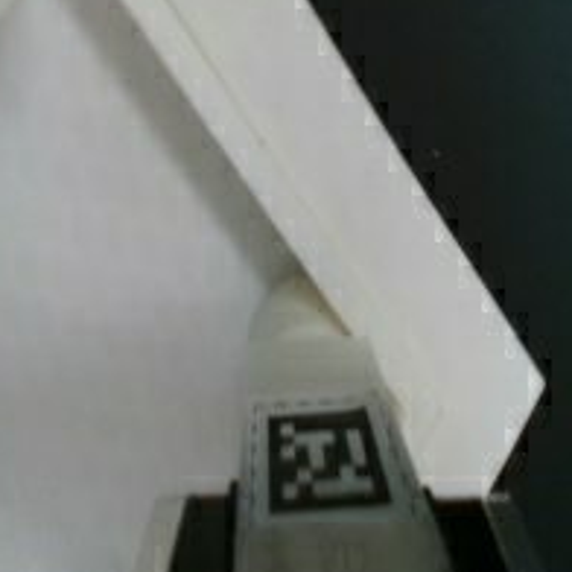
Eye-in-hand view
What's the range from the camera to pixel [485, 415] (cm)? About 12.3 centimeters from the camera.
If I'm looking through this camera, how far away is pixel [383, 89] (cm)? Its depth is about 13.7 centimeters.
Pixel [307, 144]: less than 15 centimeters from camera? Yes.
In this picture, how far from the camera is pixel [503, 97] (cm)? That's 13.8 centimeters.
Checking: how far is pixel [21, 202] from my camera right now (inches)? Depth: 5.5 inches.
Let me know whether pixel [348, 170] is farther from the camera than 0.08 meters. Yes.
